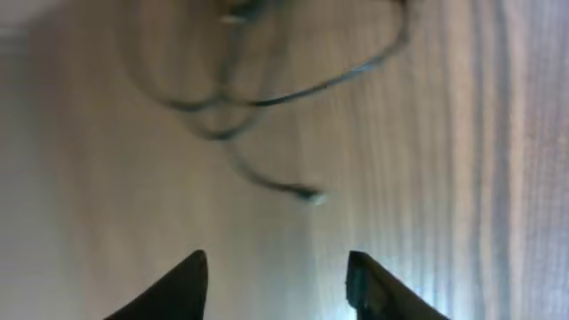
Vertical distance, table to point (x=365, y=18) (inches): 0.0
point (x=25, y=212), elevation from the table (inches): 1.3
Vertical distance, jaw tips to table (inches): 5.8
